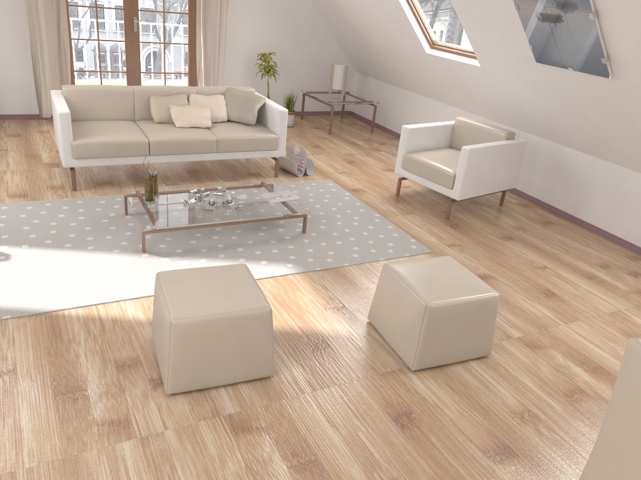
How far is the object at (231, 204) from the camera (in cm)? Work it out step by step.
Endpoints: (222, 204), (243, 205)
Real span ≈ 14.9 cm
Apparent span = √((243 - 222)² + (205 - 204)²) = 21 px
Focal length ≈ 560 px
Depth = focal length · real span / apparent span = 560 · 14.9 / 21 = 397.3 cm
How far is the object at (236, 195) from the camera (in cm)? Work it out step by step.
Endpoints: (226, 195), (247, 195)
Real span ≈ 15.6 cm
Apparent span = 247 - 226 = 21 px
Depth = focal length · real span / apparent span = 560 · 15.6 / 21 = 416.0 cm
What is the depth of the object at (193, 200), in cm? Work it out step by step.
Endpoints: (184, 202), (202, 197)
Real span ≈ 13.2 cm
Apparent span = √((202 - 184)² + (202 - 197)²) = 19 px
Depth = focal length · real span / apparent span = 560 · 13.2 / 19 = 389.1 cm
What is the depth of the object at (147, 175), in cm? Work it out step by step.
Endpoints: (144, 156), (153, 201)
Real span ≈ 31.6 cm
Apparent span = √((153 - 144)² + (201 - 156)²) = 46 px
Depth = focal length · real span / apparent span = 560 · 31.6 / 46 = 384.7 cm
